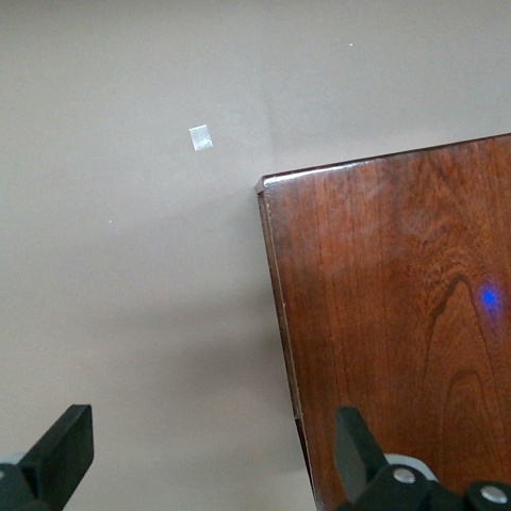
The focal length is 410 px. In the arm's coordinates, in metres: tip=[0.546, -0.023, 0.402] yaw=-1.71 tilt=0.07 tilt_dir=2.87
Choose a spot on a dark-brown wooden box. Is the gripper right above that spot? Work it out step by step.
Dark-brown wooden box: at (421, 274)
Spot straight below the gripper: (235, 259)
Error right in the picture: about 0.166 m
Error up in the picture: about 0.015 m (measured in the arm's xy plane; from this camera angle, the point appears below the landing spot)
Picture right, in the arm's axes = (cos(yaw), sin(yaw)) = (cos(-1.71), sin(-1.71)) = (-0.139, -0.990)
Picture up, in the arm's axes = (-sin(yaw), cos(yaw)) = (0.990, -0.139)
Move = error right * picture right + error up * picture up = 0.166 * (-0.139, -0.990) + 0.015 * (0.990, -0.139) = (-0.008, -0.166) m
Goal = tip + move = (0.546, -0.023) + (-0.008, -0.166) = (0.538, -0.189) m
Distance to move = sqrt((-0.008)^2 + (-0.166)^2) = 0.166 m
Lined up (within 0.02 m)? 0.166 >= 0.02, so no
